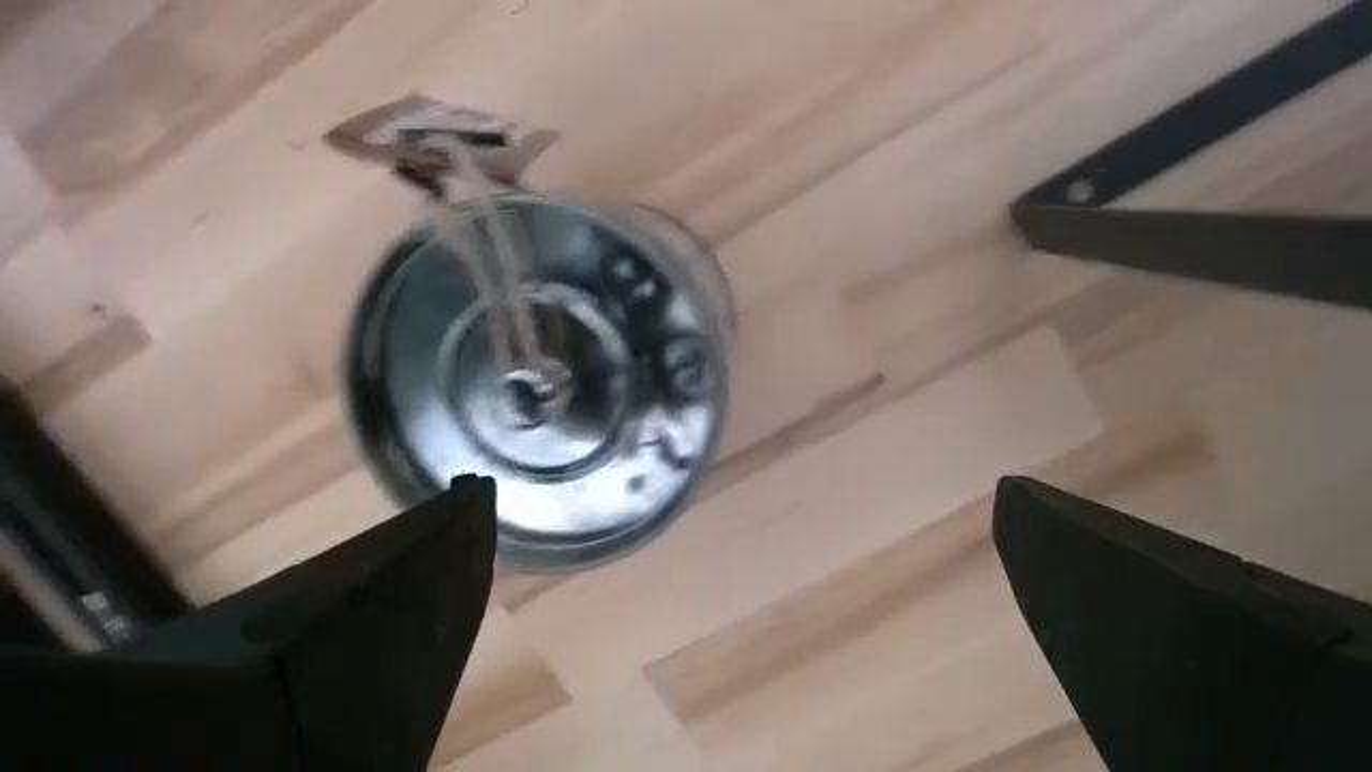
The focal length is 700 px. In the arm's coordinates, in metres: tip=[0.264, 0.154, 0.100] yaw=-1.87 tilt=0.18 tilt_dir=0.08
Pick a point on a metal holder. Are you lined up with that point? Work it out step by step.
Metal holder: pixel (1270, 254)
Where the gripper would land: (748, 387)
Offset right in the picture: about 0.080 m
Offset up in the picture: about 0.040 m
Picture right, in the arm's axes = (cos(yaw), sin(yaw)) = (cos(-1.87), sin(-1.87)) = (-0.295, -0.956)
Picture up, in the arm's axes = (-sin(yaw), cos(yaw)) = (0.956, -0.295)
Move = offset right * picture right + offset up * picture up = 0.080 * (-0.295, -0.956) + 0.040 * (0.956, -0.295) = (0.015, -0.088) m
Goal = tip + move = (0.264, 0.154) + (0.015, -0.088) = (0.279, 0.066) m
Distance to move = sqrt(0.015^2 + (-0.088)^2) = 0.089 m
Lined up (within 0.02 m)? 0.089 >= 0.02, so no
